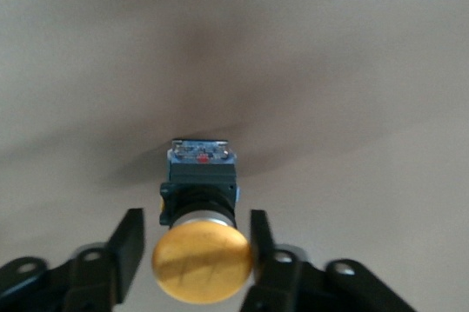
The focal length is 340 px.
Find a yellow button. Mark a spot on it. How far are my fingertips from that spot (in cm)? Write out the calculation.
Where the fingertips would meet: at (199, 228), depth ~ 16.4 cm
Yellow button: at (203, 257), depth ~ 12.2 cm
Forward = object depth - fingertip depth = 12.2 - 16.4 = -4.2 cm
Right of the fingertips ~ 0.4 cm
Down from the fingertips ~ -0.5 cm
Straight-line distance = sqrt(forward**2 + right**2 + down**2) = sqrt((-4.2)**2 + 0.4**2 + (-0.5)**2) = 4.2 cm
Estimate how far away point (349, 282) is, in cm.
10.1
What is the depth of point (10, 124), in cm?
17.7
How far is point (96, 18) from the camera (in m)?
0.161
